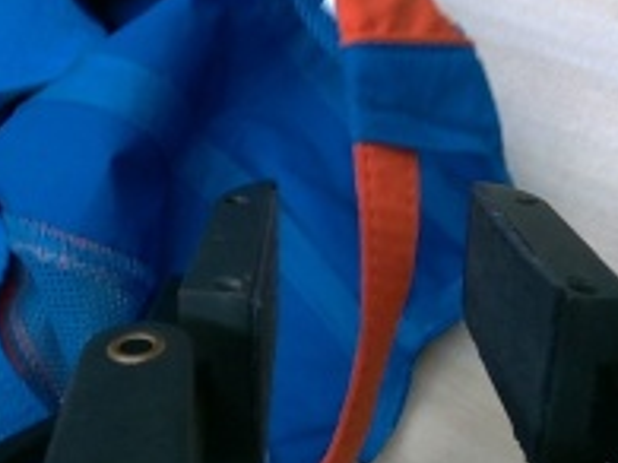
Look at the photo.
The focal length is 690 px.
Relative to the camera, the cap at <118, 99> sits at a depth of 16.8 cm.
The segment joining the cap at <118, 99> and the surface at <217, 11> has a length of 3.5 cm.
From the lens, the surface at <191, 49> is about 17.5 cm away.
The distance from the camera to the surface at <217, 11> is 17.6 cm.
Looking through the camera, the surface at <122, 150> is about 16.7 cm away.
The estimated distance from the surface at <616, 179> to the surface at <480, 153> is 4.4 cm.
